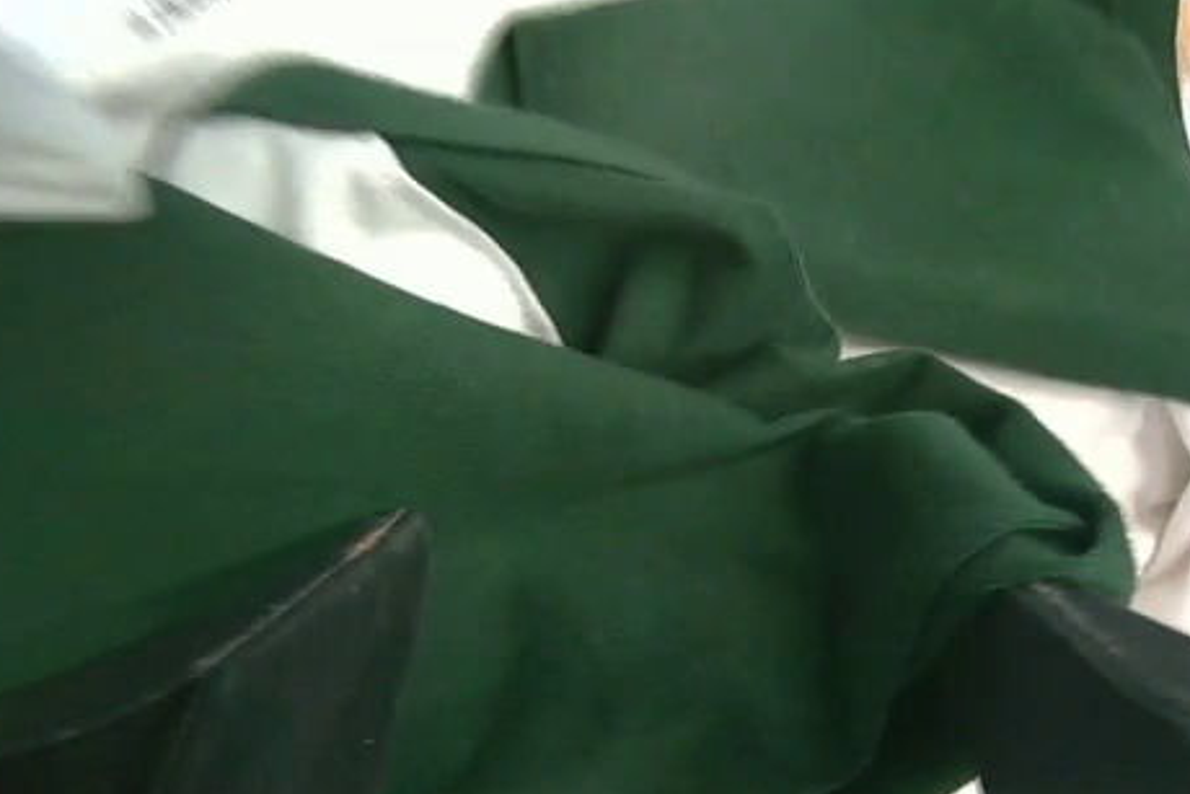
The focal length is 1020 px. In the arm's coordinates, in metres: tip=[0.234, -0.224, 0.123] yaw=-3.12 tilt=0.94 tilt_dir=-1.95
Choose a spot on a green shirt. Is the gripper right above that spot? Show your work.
Green shirt: pixel (914, 177)
Going straight down, the gripper lands at: (666, 537)
Error right in the image: about 0.089 m
Error up in the image: about 0.071 m
Image right, in the arm's axes = (cos(yaw), sin(yaw)) = (cos(-3.12), sin(-3.12)) = (-1.000, -0.022)
Image up, in the arm's axes = (-sin(yaw), cos(yaw)) = (0.022, -1.000)
Move = error right * image right + error up * image up = 0.089 * (-1.000, -0.022) + 0.071 * (0.022, -1.000) = (-0.087, -0.073) m
Target = tip + move = (0.234, -0.224) + (-0.087, -0.073) = (0.147, -0.297) m
Length of the move = sqrt((-0.087)^2 + (-0.073)^2) = 0.114 m
Lined up (within 0.02 m)? 0.114 >= 0.02, so no
